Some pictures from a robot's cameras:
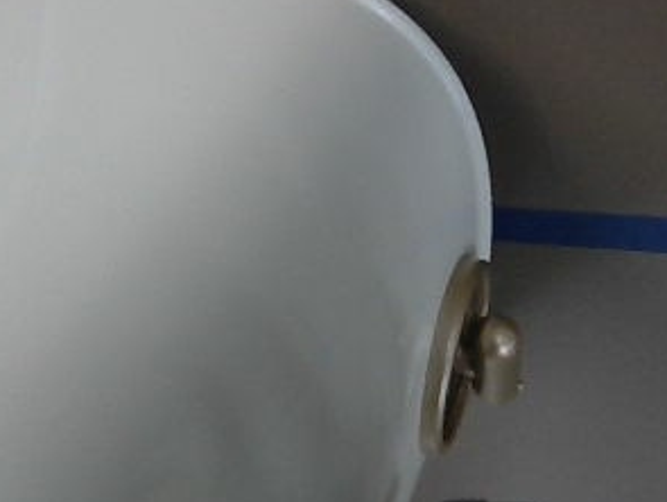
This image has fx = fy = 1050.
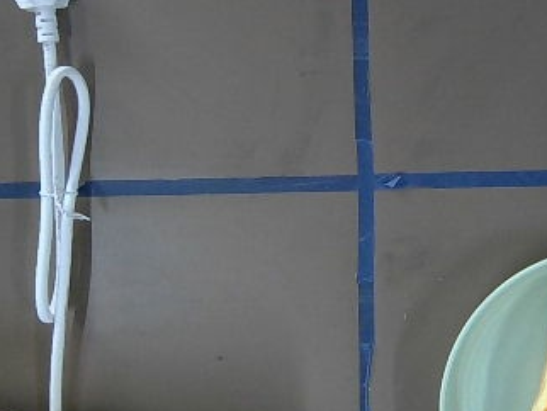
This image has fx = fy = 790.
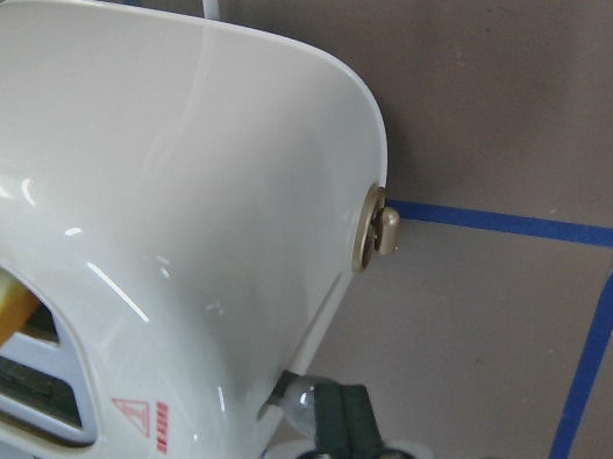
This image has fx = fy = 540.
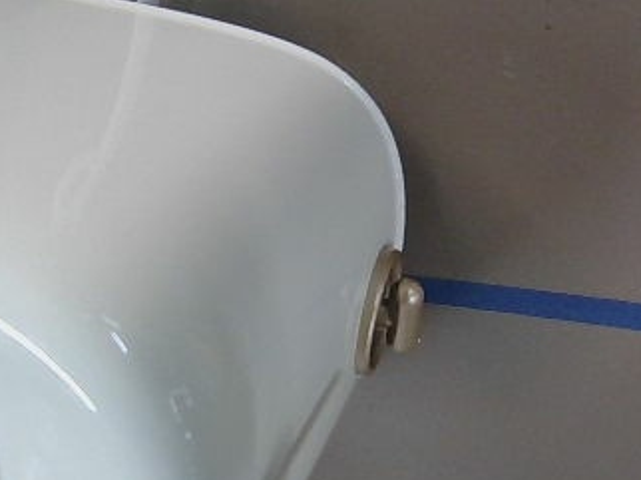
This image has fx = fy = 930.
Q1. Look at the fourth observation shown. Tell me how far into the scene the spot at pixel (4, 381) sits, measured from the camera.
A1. 16.7 cm.

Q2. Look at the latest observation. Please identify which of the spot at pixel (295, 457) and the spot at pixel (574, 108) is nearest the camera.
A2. The spot at pixel (295, 457).

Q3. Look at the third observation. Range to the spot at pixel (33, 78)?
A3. 17.6 cm.

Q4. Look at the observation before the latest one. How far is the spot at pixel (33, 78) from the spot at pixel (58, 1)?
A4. 9.8 cm.

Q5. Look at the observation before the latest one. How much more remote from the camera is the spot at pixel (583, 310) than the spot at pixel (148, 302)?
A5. 14.5 cm.

